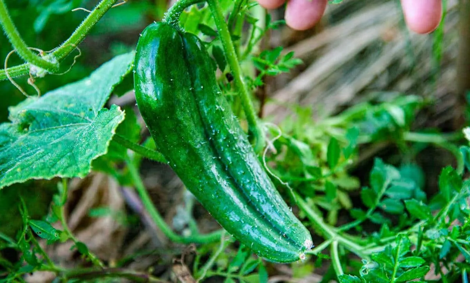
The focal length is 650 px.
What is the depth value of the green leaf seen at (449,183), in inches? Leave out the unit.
14.4
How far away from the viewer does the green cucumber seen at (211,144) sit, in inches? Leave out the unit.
13.8
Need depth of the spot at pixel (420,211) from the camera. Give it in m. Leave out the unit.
0.364
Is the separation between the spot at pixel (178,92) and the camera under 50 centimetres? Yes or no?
Yes
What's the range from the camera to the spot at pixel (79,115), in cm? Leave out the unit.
37.9
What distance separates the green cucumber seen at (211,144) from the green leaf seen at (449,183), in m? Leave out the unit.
0.135
